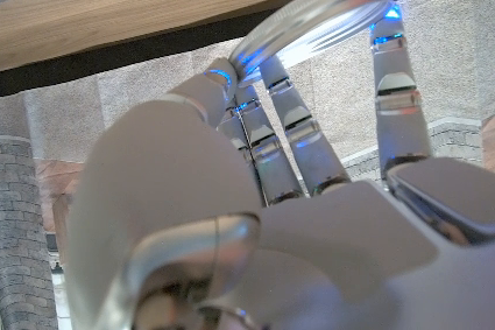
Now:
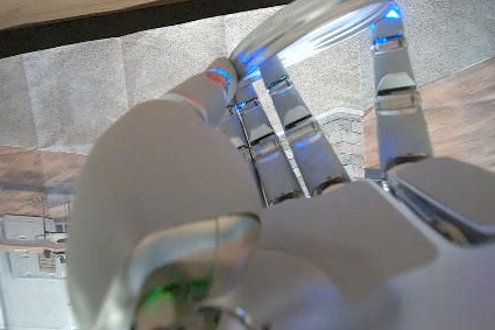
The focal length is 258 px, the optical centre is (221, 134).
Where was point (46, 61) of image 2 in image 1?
[118, 79]
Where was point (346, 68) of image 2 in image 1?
[457, 72]
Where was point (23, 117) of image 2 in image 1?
[97, 134]
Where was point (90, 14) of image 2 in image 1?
[160, 32]
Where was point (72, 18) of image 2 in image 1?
[143, 36]
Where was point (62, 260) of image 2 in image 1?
hidden
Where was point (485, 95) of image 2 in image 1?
out of view
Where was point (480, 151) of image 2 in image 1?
out of view
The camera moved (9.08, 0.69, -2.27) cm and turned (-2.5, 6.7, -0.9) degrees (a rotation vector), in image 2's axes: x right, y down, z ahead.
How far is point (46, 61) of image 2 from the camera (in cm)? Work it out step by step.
In image 1: (118, 79)
Lens distortion: small, but non-square pixels can throw off triangulation
Depth by eye ≈ 55.5 cm
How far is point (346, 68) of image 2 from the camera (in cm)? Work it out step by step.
In image 1: (457, 72)
Lens distortion: small, but non-square pixels can throw off triangulation
Depth by eye ≈ 44.6 cm
